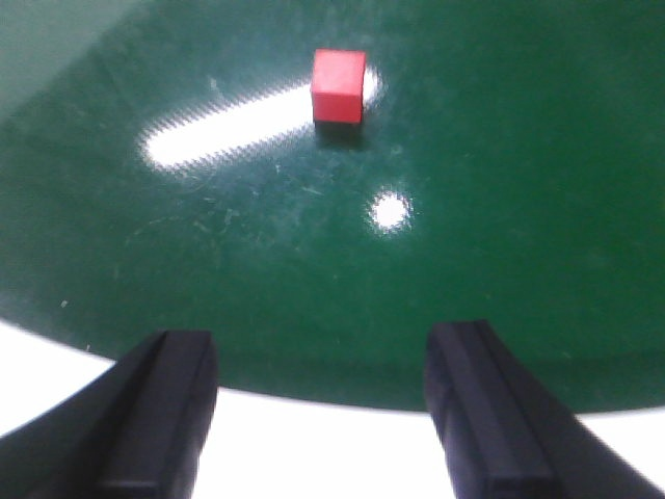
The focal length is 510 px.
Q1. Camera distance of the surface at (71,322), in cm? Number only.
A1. 32.7

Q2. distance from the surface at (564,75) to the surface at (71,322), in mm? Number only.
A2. 378

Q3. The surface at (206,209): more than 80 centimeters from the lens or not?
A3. Nope.

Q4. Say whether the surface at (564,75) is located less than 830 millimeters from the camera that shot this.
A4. Yep.

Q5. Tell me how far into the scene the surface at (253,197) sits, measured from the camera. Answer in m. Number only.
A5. 0.353

